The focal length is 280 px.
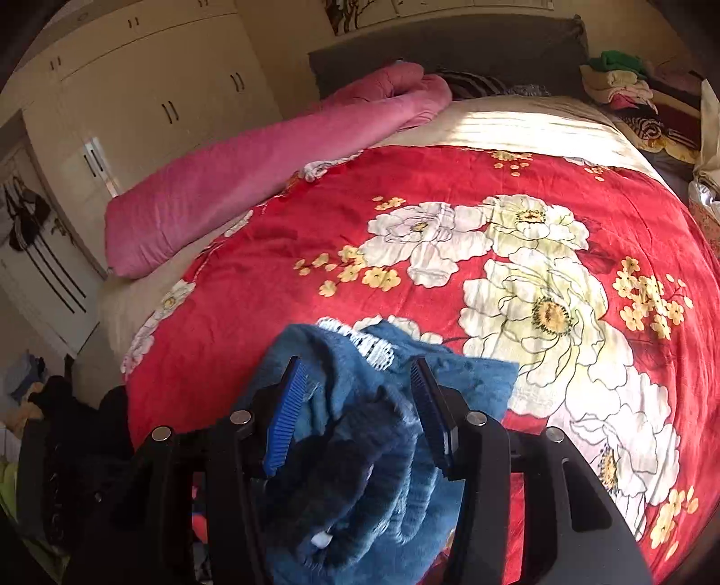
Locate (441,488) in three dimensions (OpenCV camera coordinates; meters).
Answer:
(0.052, 0.119, 0.135)

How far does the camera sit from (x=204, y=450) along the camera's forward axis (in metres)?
0.062

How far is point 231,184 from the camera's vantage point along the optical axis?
60.5cm

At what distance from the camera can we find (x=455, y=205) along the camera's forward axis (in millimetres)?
343

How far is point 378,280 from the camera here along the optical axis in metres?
0.296

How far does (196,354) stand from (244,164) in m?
0.516

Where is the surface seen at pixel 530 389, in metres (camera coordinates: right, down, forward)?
(0.125, 0.068, 0.164)

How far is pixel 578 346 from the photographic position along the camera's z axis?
0.169 meters

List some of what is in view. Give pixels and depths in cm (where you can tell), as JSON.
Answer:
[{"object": "pants", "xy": [374, 450], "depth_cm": 11.3}, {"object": "pink quilt", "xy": [252, 171], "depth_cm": 61.5}, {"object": "grey headboard", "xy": [450, 50]}]

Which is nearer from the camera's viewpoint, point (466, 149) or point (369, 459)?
point (369, 459)

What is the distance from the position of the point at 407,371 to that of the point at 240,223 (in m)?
0.497

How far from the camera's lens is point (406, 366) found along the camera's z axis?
0.188m

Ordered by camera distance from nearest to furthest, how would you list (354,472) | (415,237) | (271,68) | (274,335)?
(354,472), (274,335), (415,237), (271,68)

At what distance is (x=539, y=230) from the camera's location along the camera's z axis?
0.269 m

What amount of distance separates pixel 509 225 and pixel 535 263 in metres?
0.070

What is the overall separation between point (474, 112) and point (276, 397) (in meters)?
1.179

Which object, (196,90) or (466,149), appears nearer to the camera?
(466,149)

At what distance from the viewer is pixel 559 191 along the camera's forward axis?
317mm
